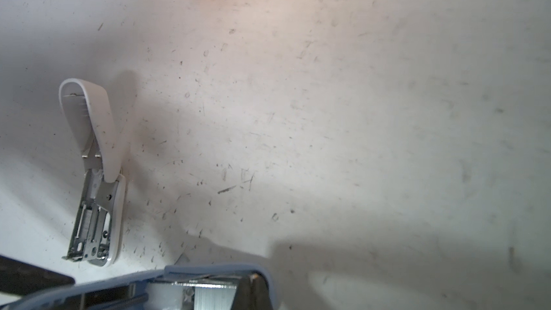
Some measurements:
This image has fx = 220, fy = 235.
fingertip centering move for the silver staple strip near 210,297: Left: 2 centimeters, down: 1 centimeter.
